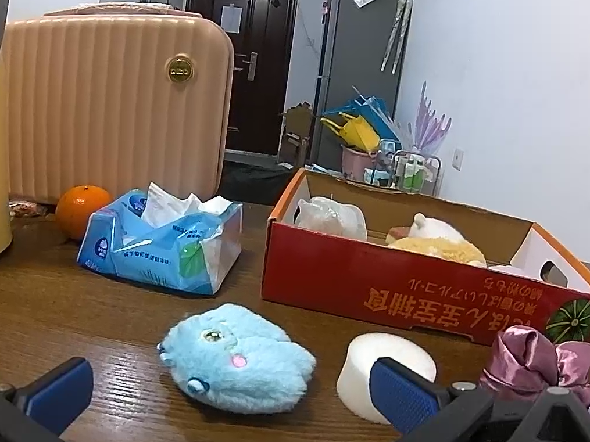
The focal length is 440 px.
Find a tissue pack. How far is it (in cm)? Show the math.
Position in the image: (165, 244)
Edges: (152, 286), (172, 194)
Apparent size = √((172 - 152)² + (286 - 194)²) = 94 px
Physical size ≈ 8.5 cm
Depth = focal length · physical size / apparent size = 440 · 8.5 / 94 = 39.8 cm
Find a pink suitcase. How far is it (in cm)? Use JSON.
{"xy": [113, 105], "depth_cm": 44.6}
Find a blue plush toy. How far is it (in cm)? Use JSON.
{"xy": [238, 359], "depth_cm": 23.7}
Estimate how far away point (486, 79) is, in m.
1.478
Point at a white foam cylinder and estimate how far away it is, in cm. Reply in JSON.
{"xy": [357, 377], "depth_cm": 24.9}
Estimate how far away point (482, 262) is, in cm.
33.5
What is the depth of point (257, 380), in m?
0.229
